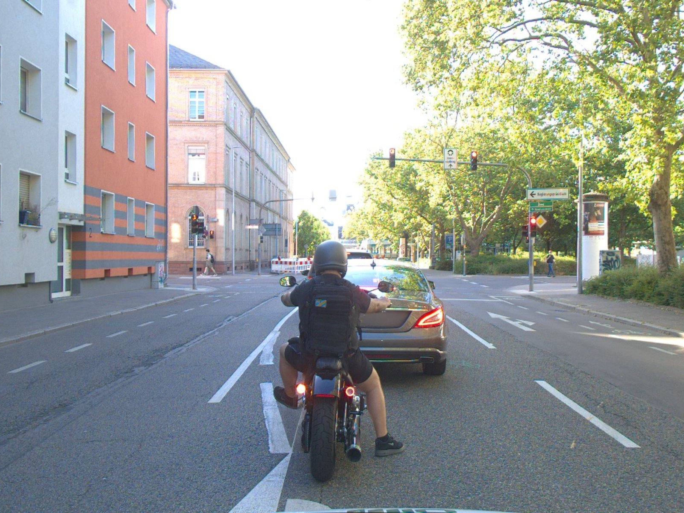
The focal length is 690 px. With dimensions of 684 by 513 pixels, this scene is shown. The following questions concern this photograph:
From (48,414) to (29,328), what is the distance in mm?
7938

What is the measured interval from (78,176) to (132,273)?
608cm

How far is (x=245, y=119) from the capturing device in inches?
2292

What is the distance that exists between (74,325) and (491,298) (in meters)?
14.8

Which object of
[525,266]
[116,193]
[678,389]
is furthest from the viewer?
[525,266]

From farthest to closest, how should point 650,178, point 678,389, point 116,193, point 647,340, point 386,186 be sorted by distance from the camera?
point 386,186 → point 116,193 → point 650,178 → point 647,340 → point 678,389

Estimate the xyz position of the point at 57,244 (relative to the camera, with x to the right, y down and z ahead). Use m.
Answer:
(-8.08, -0.33, 19.91)

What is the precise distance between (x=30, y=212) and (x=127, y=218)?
25.7 ft

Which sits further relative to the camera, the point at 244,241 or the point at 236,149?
the point at 244,241

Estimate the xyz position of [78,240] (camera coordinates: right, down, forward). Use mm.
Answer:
(-8357, -489, 22183)

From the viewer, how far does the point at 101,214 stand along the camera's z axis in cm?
2338

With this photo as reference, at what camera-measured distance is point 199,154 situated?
48614 millimetres

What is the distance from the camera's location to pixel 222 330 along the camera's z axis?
47.2 feet

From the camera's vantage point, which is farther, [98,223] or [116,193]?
[116,193]

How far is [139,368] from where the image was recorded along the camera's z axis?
9758 millimetres

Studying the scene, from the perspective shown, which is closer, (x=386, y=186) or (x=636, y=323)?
(x=636, y=323)

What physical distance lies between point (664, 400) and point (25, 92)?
17493 mm

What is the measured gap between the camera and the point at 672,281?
18750mm

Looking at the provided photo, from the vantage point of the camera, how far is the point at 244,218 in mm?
57645

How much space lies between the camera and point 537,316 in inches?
702

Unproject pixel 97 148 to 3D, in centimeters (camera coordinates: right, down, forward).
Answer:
(-805, -340, 2300)

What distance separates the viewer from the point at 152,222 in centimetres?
2972

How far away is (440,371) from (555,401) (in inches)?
69.8
